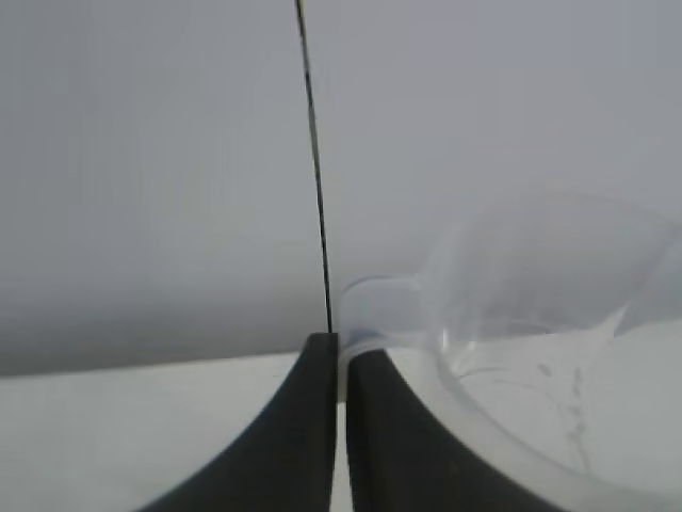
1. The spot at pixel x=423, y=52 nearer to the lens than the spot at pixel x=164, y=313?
yes
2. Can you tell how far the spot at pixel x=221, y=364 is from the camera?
475 mm
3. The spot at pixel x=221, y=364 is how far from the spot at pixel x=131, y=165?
181 mm
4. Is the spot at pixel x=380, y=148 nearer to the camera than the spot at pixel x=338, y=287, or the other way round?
the spot at pixel x=380, y=148
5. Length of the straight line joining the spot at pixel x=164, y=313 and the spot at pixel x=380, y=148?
265 mm
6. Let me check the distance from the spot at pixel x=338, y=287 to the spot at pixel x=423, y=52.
231 mm
